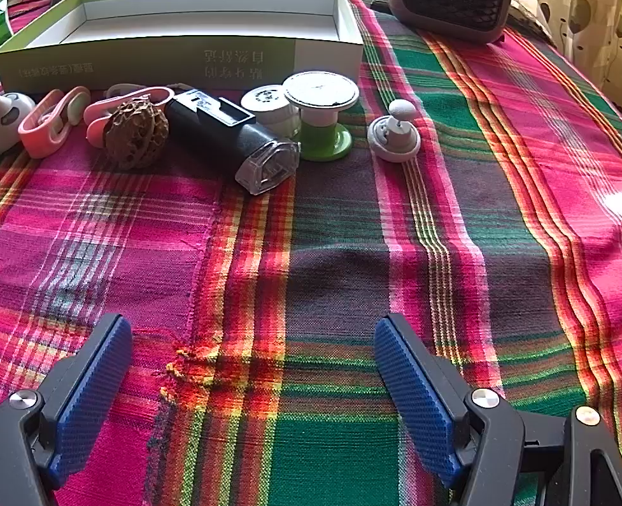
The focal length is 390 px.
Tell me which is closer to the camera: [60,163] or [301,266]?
[301,266]

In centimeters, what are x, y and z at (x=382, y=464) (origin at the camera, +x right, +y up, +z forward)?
(2.3, -6.1, 10.1)

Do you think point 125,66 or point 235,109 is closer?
point 235,109

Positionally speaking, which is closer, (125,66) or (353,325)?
(353,325)

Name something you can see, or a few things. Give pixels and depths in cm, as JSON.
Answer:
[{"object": "small grey knob", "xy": [394, 132], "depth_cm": 17.0}, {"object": "white-and-green spool", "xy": [319, 116], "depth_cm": 16.2}, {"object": "grey panda-faced gadget", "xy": [1, 122], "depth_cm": 15.4}, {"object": "pink clip", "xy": [49, 122], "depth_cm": 15.4}, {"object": "empty green-and-white box", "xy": [151, 62], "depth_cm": 19.0}, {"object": "walnut", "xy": [135, 132], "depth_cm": 14.5}]

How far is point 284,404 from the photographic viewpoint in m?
0.11

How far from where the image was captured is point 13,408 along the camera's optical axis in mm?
59

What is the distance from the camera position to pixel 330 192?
167mm

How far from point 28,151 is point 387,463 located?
20.8 centimetres

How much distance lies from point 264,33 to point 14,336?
0.26 metres

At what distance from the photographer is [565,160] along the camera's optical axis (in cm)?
20.9

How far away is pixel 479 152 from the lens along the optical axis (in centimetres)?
20.0

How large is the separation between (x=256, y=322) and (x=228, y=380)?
0.074 ft

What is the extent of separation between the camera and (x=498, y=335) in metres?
0.13

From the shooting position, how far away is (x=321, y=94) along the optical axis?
0.520ft

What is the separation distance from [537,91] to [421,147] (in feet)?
0.58

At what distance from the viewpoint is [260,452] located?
3.96 inches

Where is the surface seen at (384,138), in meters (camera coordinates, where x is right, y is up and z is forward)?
(0.035, 0.052, 0.175)
